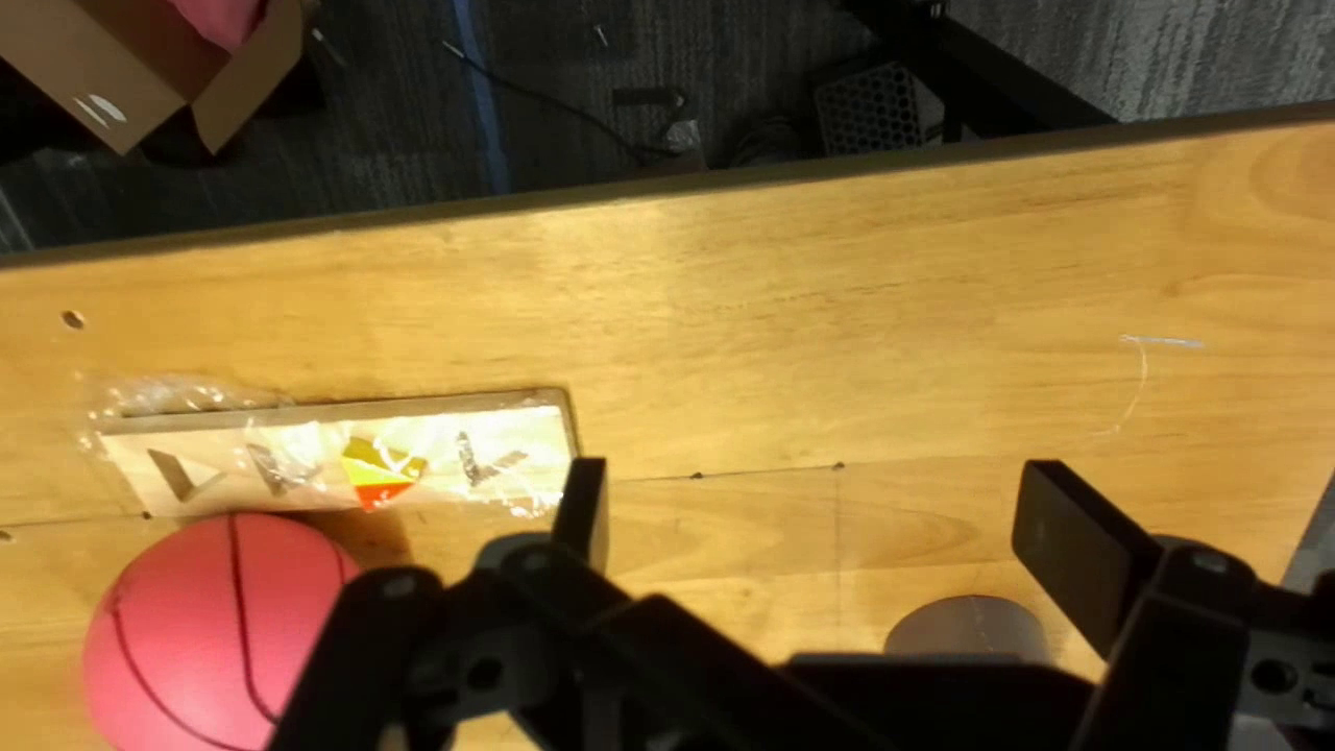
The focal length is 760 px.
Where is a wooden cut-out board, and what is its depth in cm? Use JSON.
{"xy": [332, 438], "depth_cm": 34.8}
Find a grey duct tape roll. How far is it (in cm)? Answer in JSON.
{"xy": [964, 623], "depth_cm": 41.0}
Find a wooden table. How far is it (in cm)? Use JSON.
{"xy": [781, 292], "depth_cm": 31.5}
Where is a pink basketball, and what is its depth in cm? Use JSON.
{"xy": [202, 630], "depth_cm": 31.7}
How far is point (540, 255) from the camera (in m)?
0.31
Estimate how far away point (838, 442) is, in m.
0.36
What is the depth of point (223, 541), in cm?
34.4
